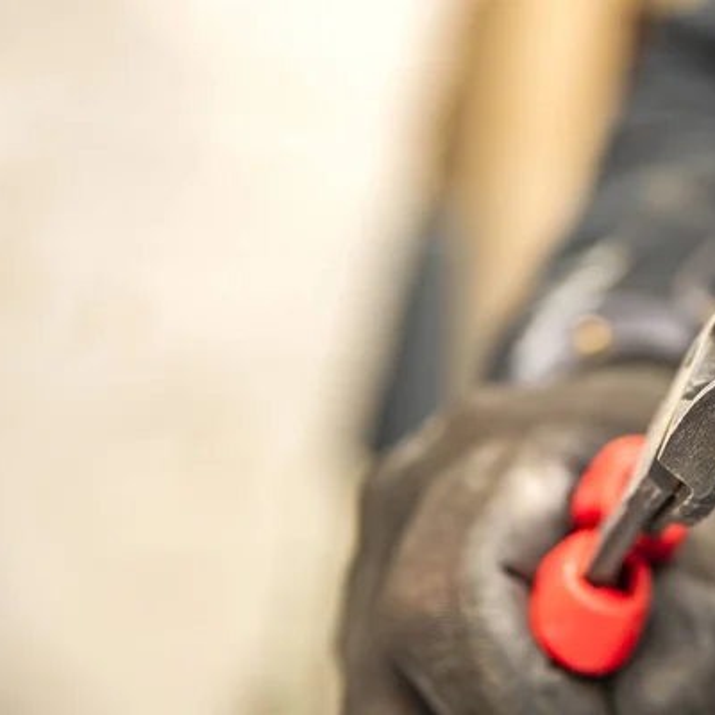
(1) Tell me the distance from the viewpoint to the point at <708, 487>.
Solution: 10.7 in or so.
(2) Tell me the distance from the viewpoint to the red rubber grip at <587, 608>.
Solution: 12.7 in or so.
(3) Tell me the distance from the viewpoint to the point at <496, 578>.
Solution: 13.6 in or so.
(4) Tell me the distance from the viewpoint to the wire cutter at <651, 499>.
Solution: 11.5 in or so.
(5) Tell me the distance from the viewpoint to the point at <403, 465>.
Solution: 16.3 in or so.
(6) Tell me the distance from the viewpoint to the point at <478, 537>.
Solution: 13.9 in or so.
